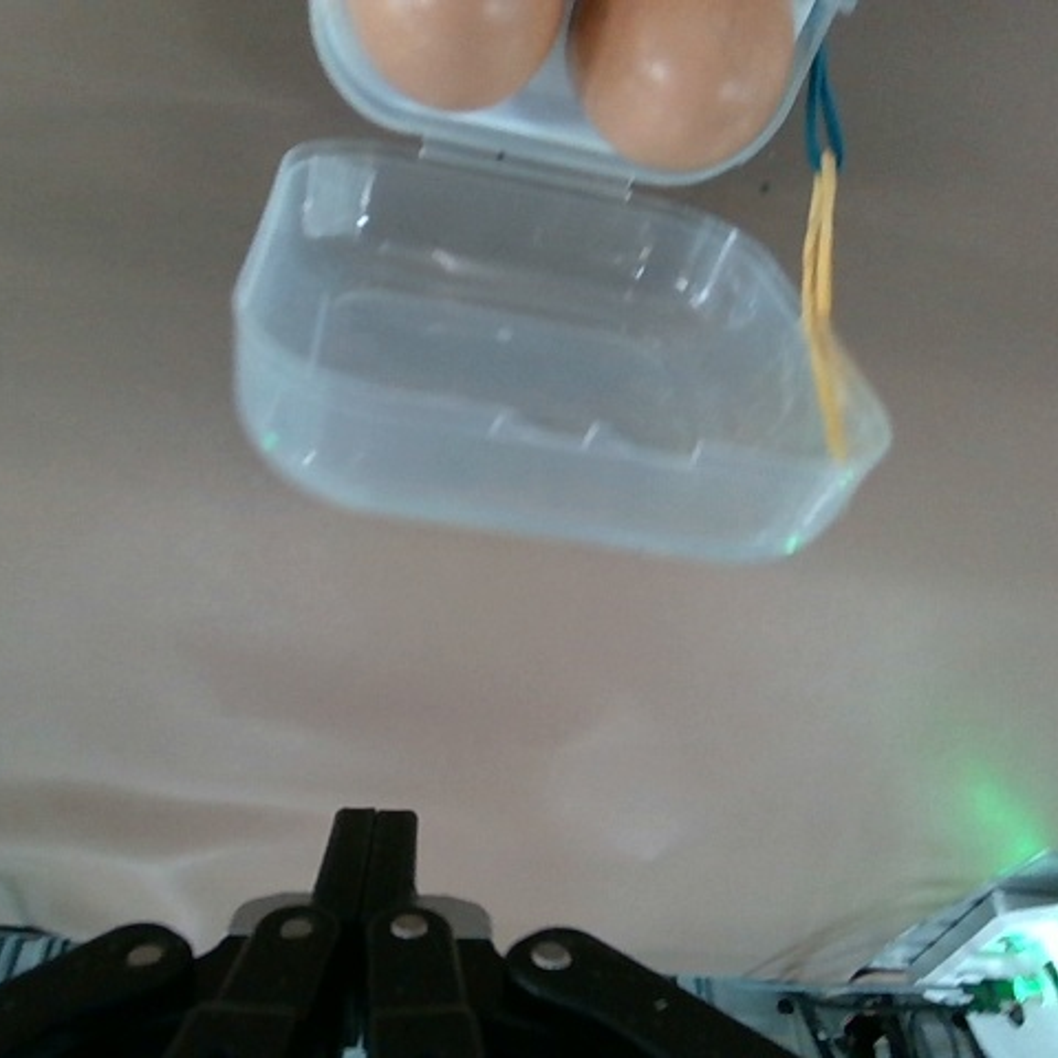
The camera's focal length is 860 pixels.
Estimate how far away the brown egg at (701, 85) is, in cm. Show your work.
Actual span ≈ 4.0 cm
Opposite edges: (576, 85), (787, 85)
Span in pixels = 787 - 576 = 211 px
Depth = focal length * actual span / span in pixels = 860 * 4.0 / 211 = 16.3 cm
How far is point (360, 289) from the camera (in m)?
0.238
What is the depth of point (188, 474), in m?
0.296
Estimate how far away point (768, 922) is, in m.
0.620
